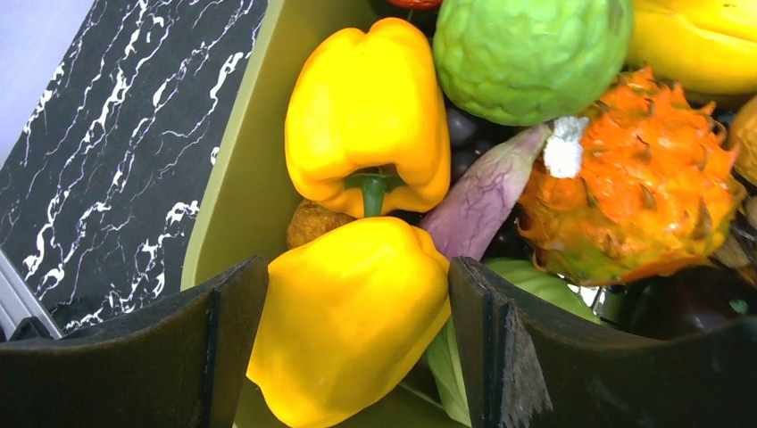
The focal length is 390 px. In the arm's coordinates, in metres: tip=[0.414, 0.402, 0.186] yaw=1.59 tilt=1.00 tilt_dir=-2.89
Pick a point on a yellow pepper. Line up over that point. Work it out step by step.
Yellow pepper: pixel (355, 309)
Going straight down, the gripper lands at: (357, 262)
Error right in the image ≈ 0.004 m
Error up in the image ≈ -0.016 m
Image right, in the arm's axes = (cos(yaw), sin(yaw)) = (cos(1.59), sin(1.59)) = (-0.019, 1.000)
Image up, in the arm's axes = (-sin(yaw), cos(yaw)) = (-1.000, -0.019)
Move = error right * image right + error up * image up = 0.004 * (-0.019, 1.000) + (-0.016) * (-1.000, -0.019) = (0.016, 0.004) m
Goal = tip + move = (0.414, 0.402) + (0.016, 0.004) = (0.430, 0.406) m
Distance to move = sqrt(0.016^2 + 0.004^2) = 0.016 m
Lined up to begin with (within 0.02 m)? 0.016 < 0.02, so yes
